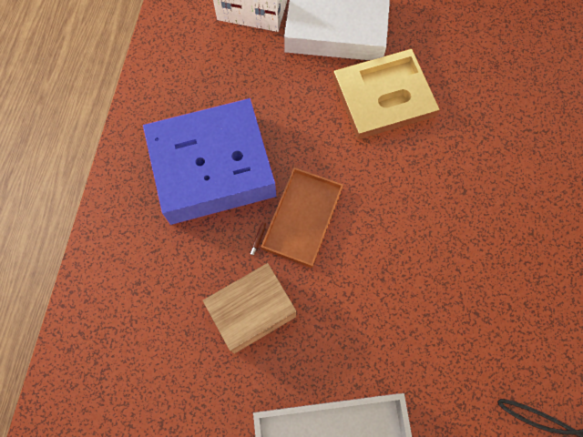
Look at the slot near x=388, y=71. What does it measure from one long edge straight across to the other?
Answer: About 31 millimeters.
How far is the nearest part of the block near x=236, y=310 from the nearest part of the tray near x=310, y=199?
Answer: About 26 millimeters.
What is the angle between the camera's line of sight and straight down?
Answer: About 18°.
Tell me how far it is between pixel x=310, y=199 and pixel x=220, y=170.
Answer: About 138 millimeters.
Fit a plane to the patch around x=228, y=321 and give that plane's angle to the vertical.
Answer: About 90°.
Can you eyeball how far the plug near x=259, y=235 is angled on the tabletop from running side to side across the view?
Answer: About 71°.
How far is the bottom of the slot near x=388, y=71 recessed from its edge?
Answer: About 15 millimeters.
